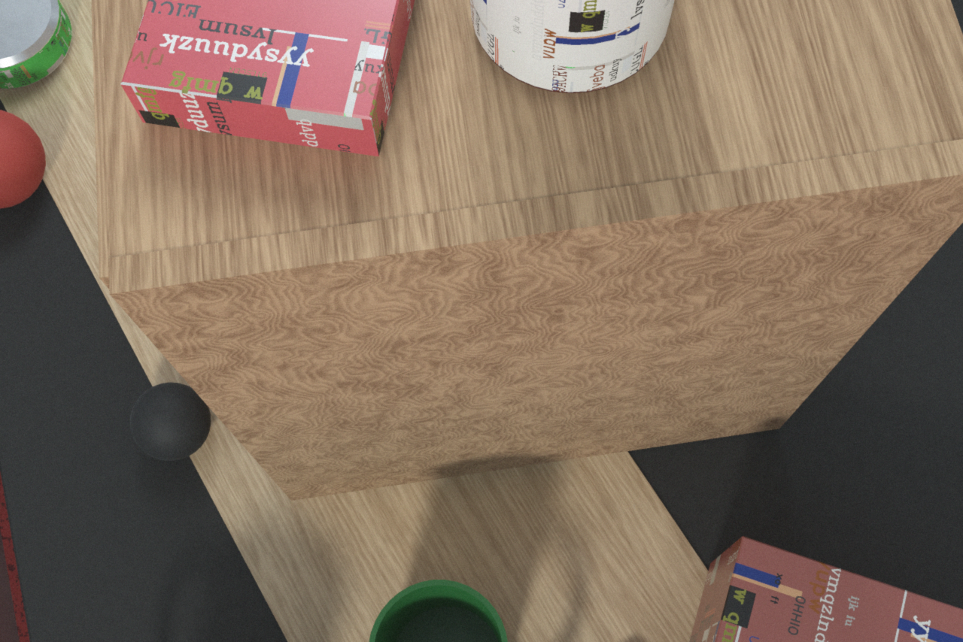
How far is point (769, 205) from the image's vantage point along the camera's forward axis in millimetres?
397

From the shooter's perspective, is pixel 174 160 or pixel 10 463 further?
pixel 10 463

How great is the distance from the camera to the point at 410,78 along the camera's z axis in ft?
1.358

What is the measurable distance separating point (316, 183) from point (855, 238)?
8.22 inches

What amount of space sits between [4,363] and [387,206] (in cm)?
46.5

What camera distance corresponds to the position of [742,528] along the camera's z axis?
708 mm

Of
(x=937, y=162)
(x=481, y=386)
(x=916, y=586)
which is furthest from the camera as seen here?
(x=916, y=586)

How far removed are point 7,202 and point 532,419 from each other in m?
0.403

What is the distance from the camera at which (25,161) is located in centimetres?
75.5

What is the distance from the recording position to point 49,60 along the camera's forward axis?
818mm

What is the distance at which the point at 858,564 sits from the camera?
27.53 inches

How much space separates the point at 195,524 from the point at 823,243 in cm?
44.8

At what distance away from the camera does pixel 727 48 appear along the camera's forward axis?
41.6cm

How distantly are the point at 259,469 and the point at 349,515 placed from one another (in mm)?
66

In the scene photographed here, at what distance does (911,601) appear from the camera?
59.1 centimetres

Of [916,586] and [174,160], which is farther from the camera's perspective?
[916,586]

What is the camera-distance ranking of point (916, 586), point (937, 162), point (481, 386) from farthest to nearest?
point (916, 586)
point (481, 386)
point (937, 162)

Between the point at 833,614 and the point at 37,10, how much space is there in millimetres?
667

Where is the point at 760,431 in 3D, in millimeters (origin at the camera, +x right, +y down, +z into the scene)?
(180, 71, 727)

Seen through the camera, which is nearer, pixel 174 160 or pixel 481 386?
pixel 174 160

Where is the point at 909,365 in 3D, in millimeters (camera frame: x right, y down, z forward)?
(283, 30, 744)

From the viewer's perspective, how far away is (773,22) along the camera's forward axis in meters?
0.420

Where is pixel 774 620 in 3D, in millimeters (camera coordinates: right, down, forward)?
(153, 157, 589)
